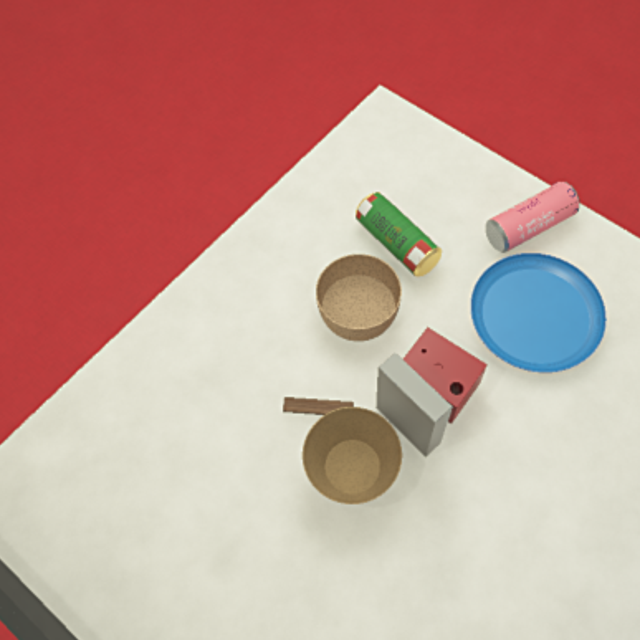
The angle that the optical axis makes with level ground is 63°.
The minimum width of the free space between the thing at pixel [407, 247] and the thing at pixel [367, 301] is 2.8 centimeters.
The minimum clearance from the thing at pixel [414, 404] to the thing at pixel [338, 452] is 1.7 centimeters.
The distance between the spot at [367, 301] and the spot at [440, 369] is 16.5 centimeters.
